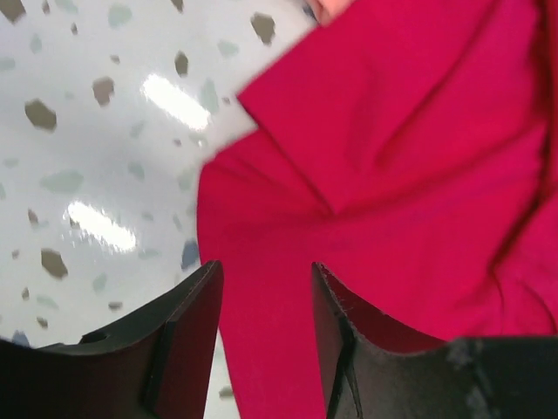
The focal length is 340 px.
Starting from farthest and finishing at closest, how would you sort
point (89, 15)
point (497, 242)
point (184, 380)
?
1. point (497, 242)
2. point (89, 15)
3. point (184, 380)

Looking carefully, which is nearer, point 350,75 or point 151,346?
point 151,346

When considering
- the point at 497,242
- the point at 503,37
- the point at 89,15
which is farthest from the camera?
the point at 497,242

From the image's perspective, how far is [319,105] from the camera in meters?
0.227

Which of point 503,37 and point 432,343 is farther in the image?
point 503,37

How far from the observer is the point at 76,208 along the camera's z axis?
213mm

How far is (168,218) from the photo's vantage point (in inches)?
8.85

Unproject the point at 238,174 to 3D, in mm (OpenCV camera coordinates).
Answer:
(-31, -25, 225)

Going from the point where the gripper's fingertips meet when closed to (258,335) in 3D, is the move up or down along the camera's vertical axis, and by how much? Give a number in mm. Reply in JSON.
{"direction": "down", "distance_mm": 66}

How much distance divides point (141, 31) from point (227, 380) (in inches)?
9.54

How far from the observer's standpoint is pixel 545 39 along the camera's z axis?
0.241 meters

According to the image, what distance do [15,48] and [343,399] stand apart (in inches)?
9.74

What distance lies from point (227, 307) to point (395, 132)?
6.84 inches

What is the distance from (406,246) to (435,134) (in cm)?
8.6

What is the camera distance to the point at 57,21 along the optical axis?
0.197m

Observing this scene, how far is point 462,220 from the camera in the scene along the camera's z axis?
0.265 metres

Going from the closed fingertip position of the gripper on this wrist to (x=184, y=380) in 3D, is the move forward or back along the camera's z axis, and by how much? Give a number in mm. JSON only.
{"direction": "back", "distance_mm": 59}

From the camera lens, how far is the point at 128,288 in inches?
8.90

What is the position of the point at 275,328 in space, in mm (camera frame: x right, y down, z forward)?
(-6, 85, 250)

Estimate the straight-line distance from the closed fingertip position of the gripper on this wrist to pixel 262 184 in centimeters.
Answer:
9.3

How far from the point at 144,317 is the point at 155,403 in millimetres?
23

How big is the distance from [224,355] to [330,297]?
0.575ft

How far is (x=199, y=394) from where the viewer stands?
10.6cm

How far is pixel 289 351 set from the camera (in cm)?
25.5

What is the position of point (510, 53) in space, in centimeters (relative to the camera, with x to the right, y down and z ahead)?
(16.5, -11.6, 24.6)

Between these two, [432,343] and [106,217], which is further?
[106,217]

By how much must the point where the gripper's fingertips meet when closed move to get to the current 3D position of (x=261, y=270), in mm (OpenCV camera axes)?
(-8, 16, 92)
